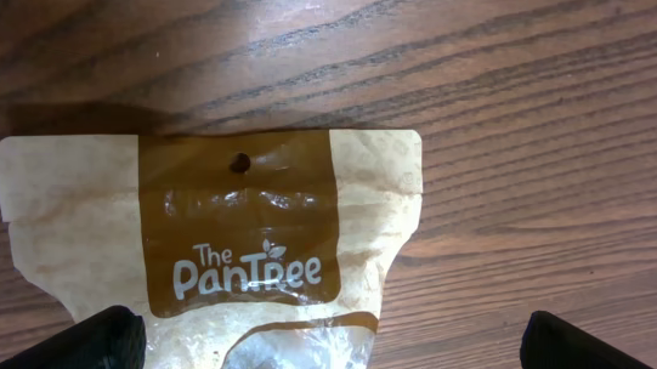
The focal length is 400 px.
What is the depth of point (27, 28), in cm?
12.4
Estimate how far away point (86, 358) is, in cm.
7.7
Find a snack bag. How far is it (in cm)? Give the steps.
Location: (233, 233)
Edge pixels: (19, 271), (389, 267)
Apparent span = sqrt((389 - 19)**2 + (271 - 267)**2) = 370 px
Physical span ~ 13.8 cm
Depth = focal length * physical span / apparent span = 400 * 13.8 / 370 = 14.9 cm
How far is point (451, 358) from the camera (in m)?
0.241
